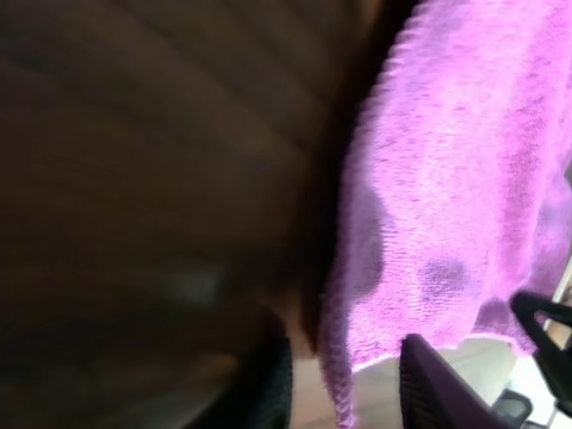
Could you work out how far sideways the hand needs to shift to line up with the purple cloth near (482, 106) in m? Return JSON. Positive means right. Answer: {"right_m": 0.046}
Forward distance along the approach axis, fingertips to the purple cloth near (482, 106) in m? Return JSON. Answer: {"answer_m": 0.054}
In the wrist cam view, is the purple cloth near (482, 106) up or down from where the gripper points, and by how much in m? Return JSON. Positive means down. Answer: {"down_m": -0.049}
